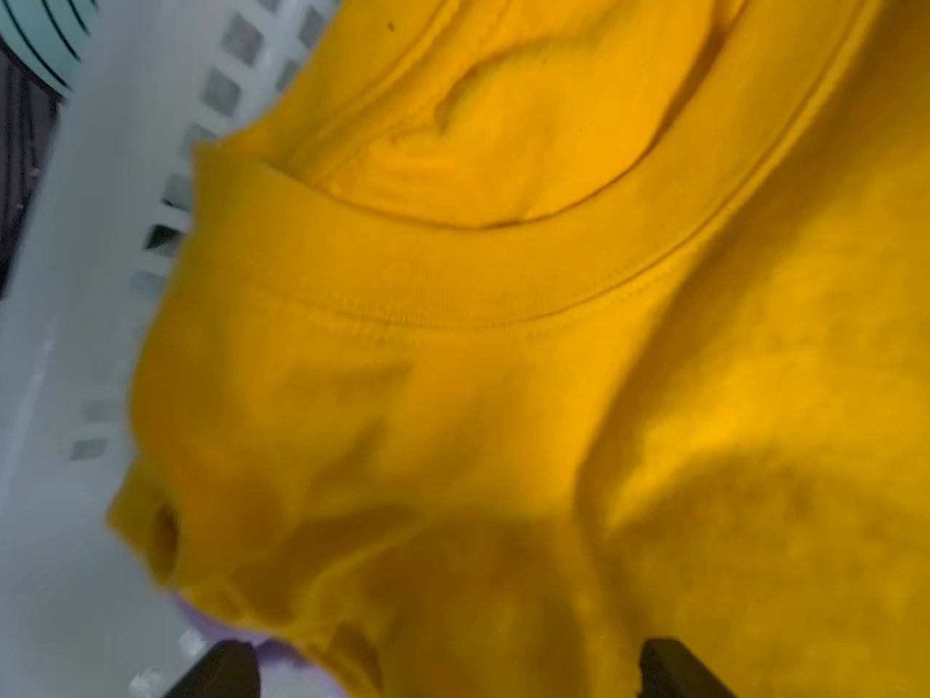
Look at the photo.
- Estimate the left/right move needed to align the gripper with the mustard yellow t-shirt at [702, 394].
- Approximately 5.6 centimetres to the right.
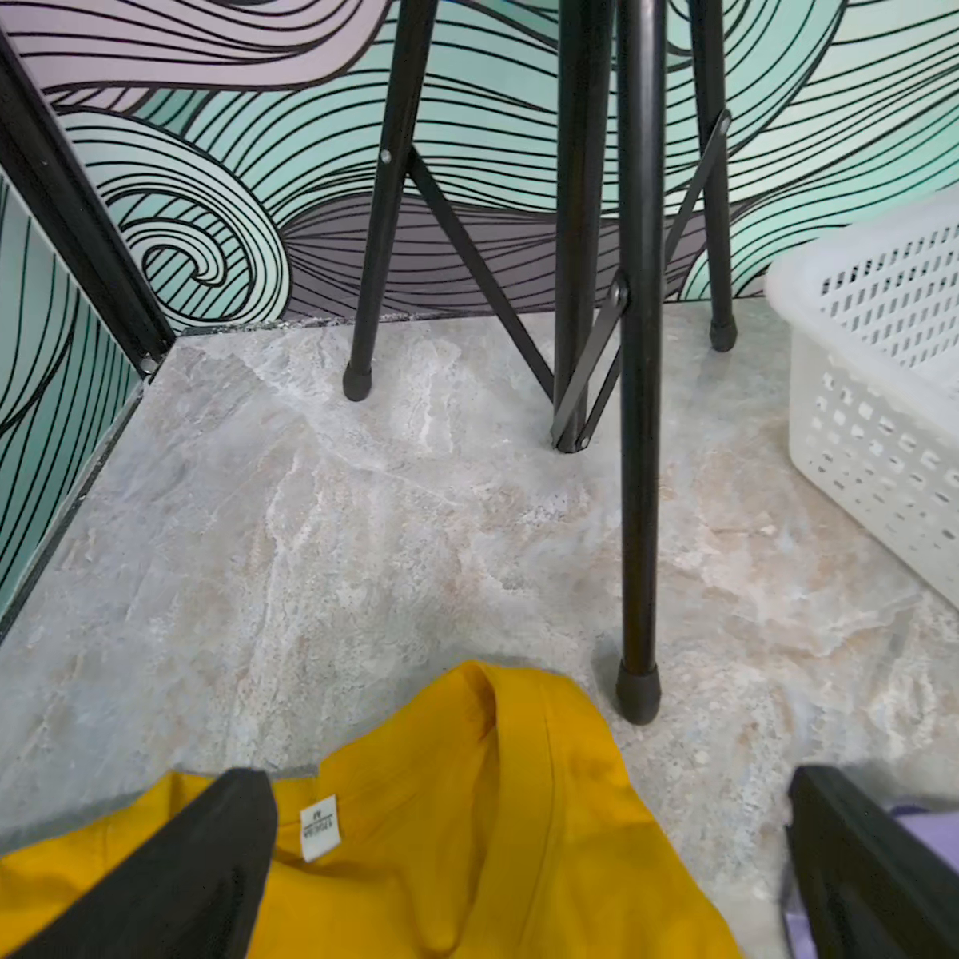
- Estimate the left/right move needed to align the gripper with the yellow shirt at [436, 831].
- Approximately 3.3 centimetres to the left.
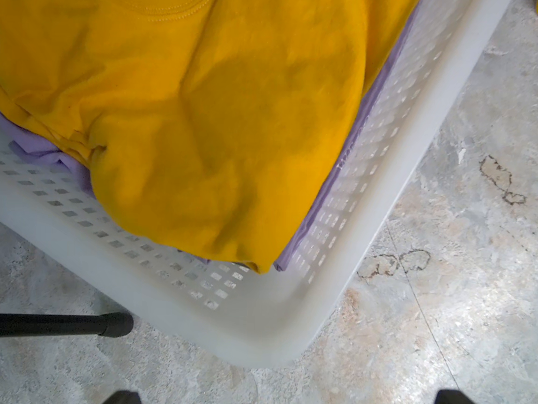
- Estimate the left/right move needed to align the gripper with the lilac shirt at [47, 155].
- Approximately 14.7 centimetres to the left.
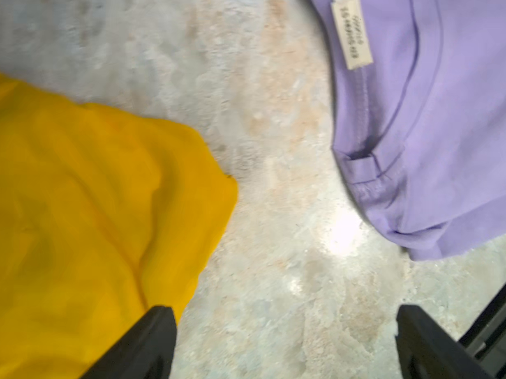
- Estimate the left/right move needed to align the gripper with the mustard yellow t-shirt at [23, 210].
- Approximately 15.6 centimetres to the left.
